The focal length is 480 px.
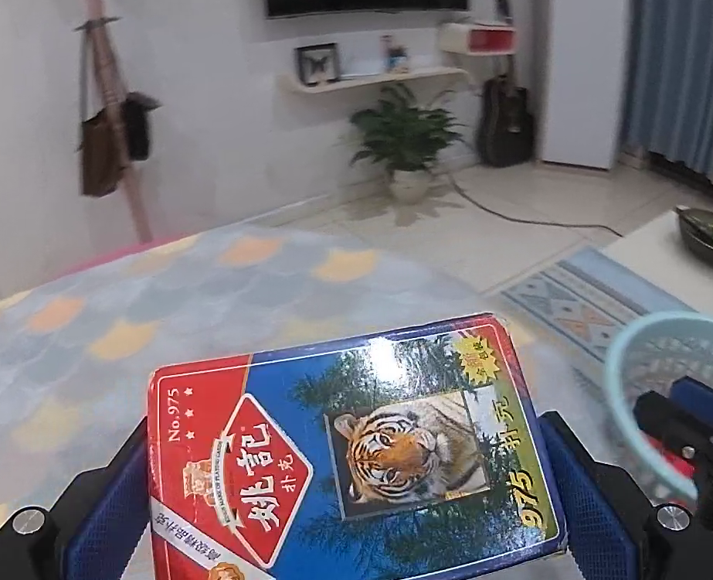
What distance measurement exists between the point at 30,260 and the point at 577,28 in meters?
2.688

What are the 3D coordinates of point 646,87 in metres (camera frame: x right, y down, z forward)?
(1.649, -1.152, 2.163)

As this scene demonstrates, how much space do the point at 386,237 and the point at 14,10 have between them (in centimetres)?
163.8

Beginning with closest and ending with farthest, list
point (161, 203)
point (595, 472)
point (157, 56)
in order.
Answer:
point (595, 472)
point (157, 56)
point (161, 203)

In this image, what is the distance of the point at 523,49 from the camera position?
2.311 m

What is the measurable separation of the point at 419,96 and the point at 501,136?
57.5cm

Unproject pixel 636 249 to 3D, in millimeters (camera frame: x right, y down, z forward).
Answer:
(678, -99, 1006)

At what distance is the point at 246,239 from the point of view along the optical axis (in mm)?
436

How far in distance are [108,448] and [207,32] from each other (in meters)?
1.624

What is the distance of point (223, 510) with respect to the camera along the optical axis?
8.7cm

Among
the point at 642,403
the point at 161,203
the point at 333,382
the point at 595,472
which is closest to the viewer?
the point at 595,472

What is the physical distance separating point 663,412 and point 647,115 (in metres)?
2.811

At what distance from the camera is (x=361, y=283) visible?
14.65 inches

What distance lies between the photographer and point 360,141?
6.707 ft

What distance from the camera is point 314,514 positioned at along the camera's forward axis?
0.087 meters

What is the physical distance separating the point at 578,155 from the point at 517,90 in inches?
19.55

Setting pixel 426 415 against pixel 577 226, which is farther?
pixel 577 226

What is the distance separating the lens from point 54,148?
1338 mm

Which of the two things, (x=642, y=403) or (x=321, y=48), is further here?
(x=321, y=48)

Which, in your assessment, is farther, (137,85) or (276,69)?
(276,69)

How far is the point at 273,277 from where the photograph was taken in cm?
38.5

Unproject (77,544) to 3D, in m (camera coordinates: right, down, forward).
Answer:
(-0.047, 0.042, 0.061)

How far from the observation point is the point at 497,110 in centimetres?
232.9
